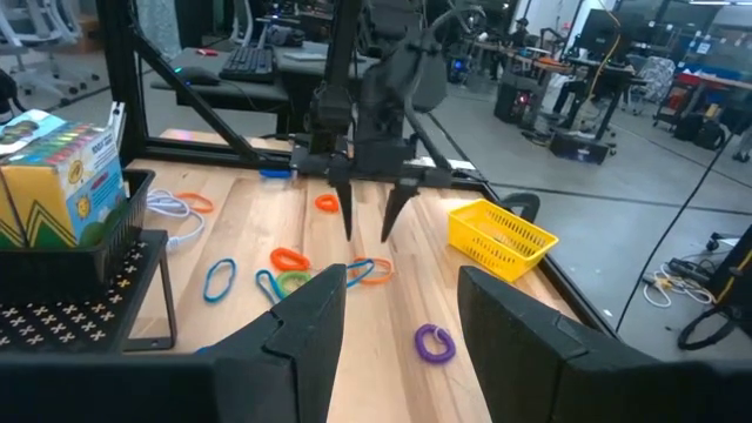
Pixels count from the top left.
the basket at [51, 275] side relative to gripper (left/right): left
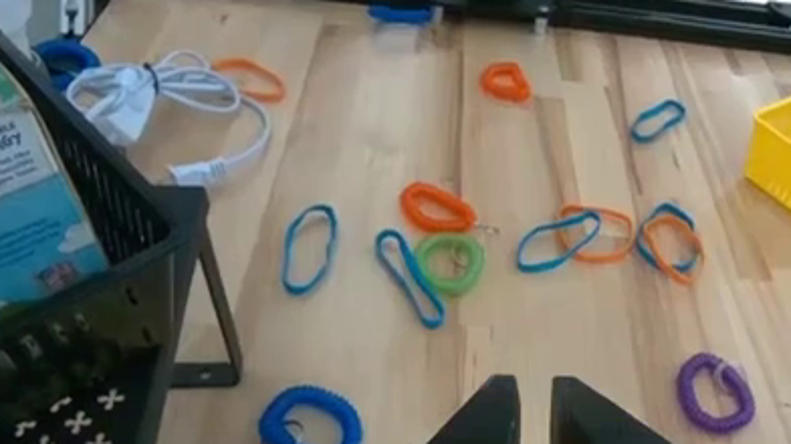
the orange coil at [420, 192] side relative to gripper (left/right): left
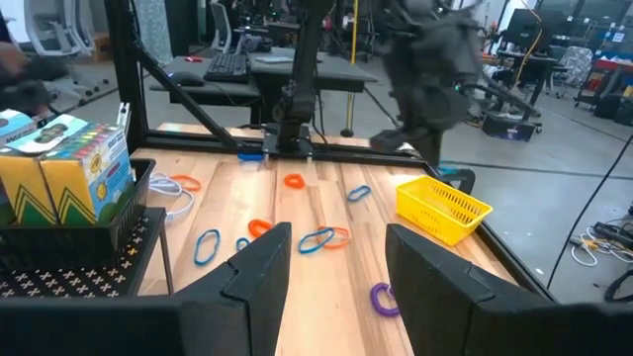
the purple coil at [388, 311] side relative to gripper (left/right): right
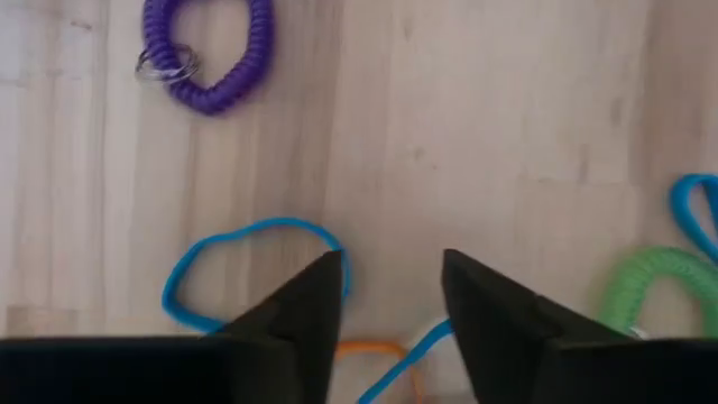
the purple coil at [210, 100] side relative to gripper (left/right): left
